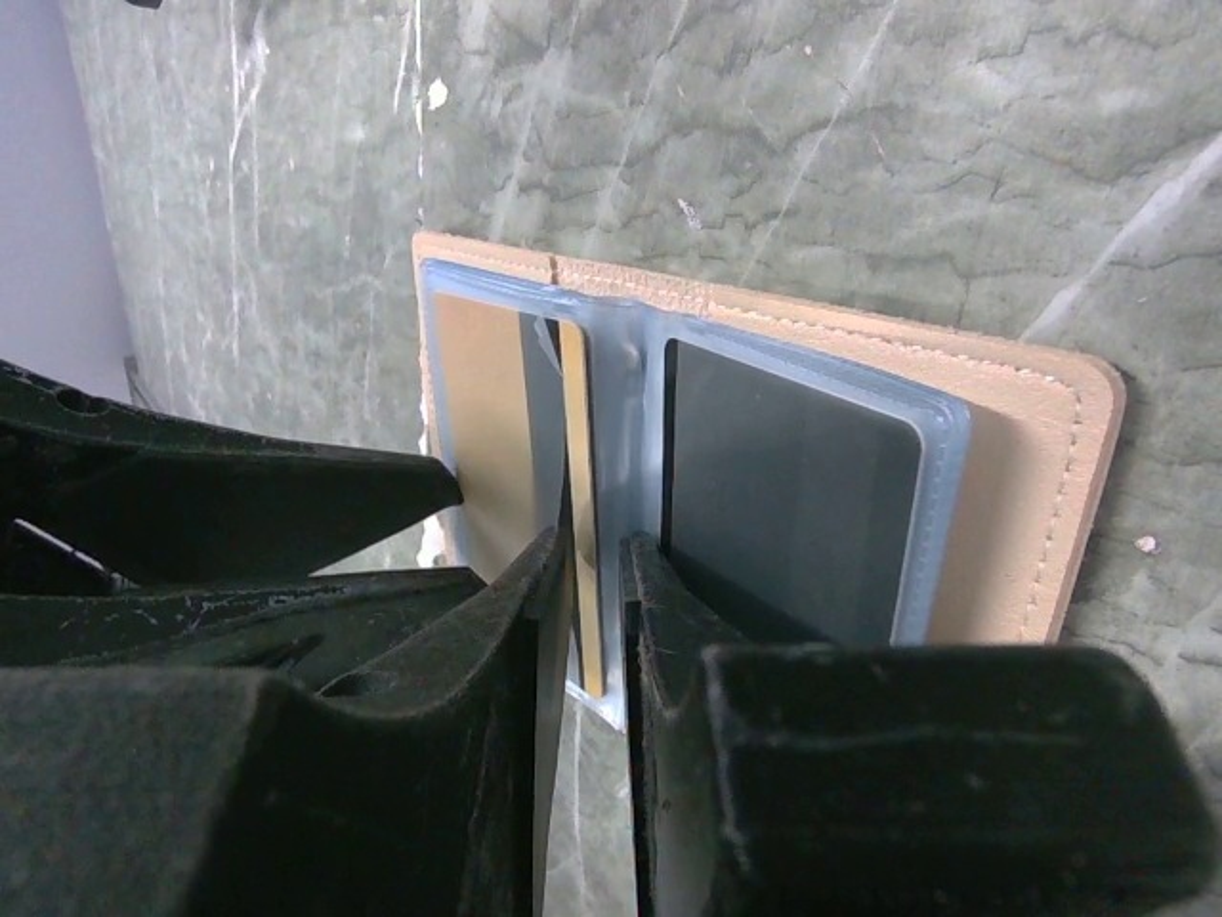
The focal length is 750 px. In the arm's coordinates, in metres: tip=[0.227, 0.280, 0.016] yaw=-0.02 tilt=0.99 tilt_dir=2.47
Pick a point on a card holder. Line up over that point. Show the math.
Card holder: pixel (1020, 438)
Where the gripper would land: (609, 537)
Offset right in the image ≈ 0.072 m
Offset up in the image ≈ 0.039 m
Image right, in the arm's axes = (cos(yaw), sin(yaw)) = (cos(-0.02), sin(-0.02)) = (1.000, -0.020)
Image up, in the arm's axes = (-sin(yaw), cos(yaw)) = (0.020, 1.000)
Move = offset right * image right + offset up * image up = 0.072 * (1.000, -0.020) + 0.039 * (0.020, 1.000) = (0.073, 0.038) m
Goal = tip + move = (0.227, 0.280) + (0.073, 0.038) = (0.300, 0.318) m
Distance to move = sqrt(0.073^2 + 0.038^2) = 0.082 m
Lined up before the move (within 0.02 m)? 0.082 >= 0.02, so no
